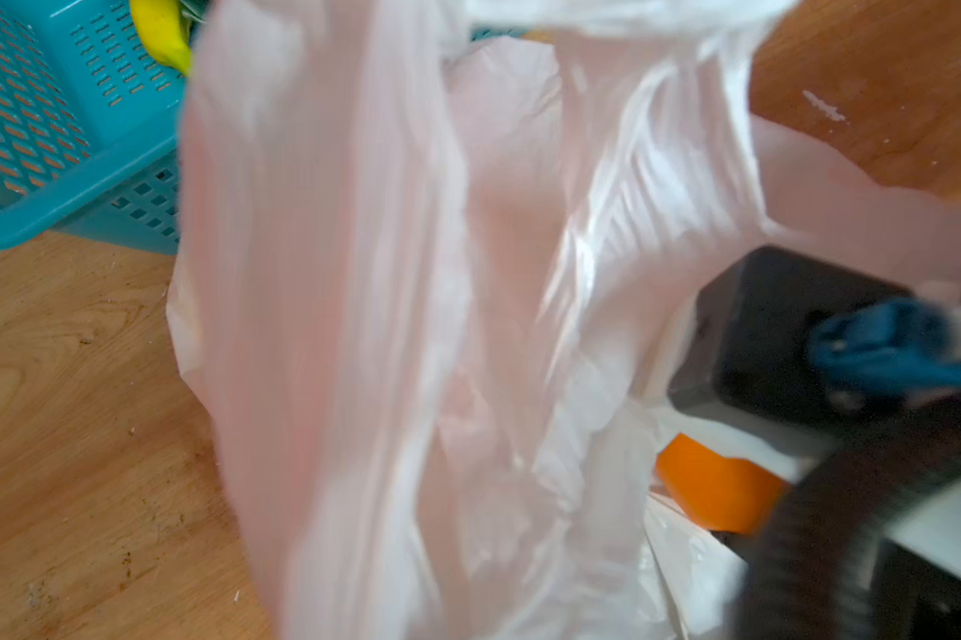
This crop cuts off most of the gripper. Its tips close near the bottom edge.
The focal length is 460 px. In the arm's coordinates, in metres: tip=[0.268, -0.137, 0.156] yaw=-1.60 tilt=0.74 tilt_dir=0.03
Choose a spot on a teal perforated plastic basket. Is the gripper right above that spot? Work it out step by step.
Teal perforated plastic basket: pixel (16, 104)
Going straight down, the gripper lands at: (446, 532)
Gap right in the image: about -0.217 m
Gap up in the image: about 0.199 m
Image right, in the arm's axes = (cos(yaw), sin(yaw)) = (cos(-1.60), sin(-1.60)) = (-0.029, -1.000)
Image up, in the arm's axes = (-sin(yaw), cos(yaw)) = (1.000, -0.029)
Move = gap right * image right + gap up * image up = -0.217 * (-0.029, -1.000) + 0.199 * (1.000, -0.029) = (0.205, 0.211) m
Goal = tip + move = (0.268, -0.137) + (0.205, 0.211) = (0.473, 0.074) m
Length of the move = sqrt(0.205^2 + 0.211^2) = 0.294 m
Lined up (within 0.02 m)? 0.294 >= 0.02, so no
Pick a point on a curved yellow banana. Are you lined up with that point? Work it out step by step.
Curved yellow banana: pixel (158, 16)
Going straight down, the gripper lands at: (446, 532)
Gap right in the image: about -0.164 m
Gap up in the image: about 0.269 m
Image right, in the arm's axes = (cos(yaw), sin(yaw)) = (cos(-1.60), sin(-1.60)) = (-0.029, -1.000)
Image up, in the arm's axes = (-sin(yaw), cos(yaw)) = (1.000, -0.029)
Move = gap right * image right + gap up * image up = -0.164 * (-0.029, -1.000) + 0.269 * (1.000, -0.029) = (0.274, 0.156) m
Goal = tip + move = (0.268, -0.137) + (0.274, 0.156) = (0.542, 0.019) m
Length of the move = sqrt(0.274^2 + 0.156^2) = 0.315 m
Lined up (within 0.02 m)? 0.315 >= 0.02, so no
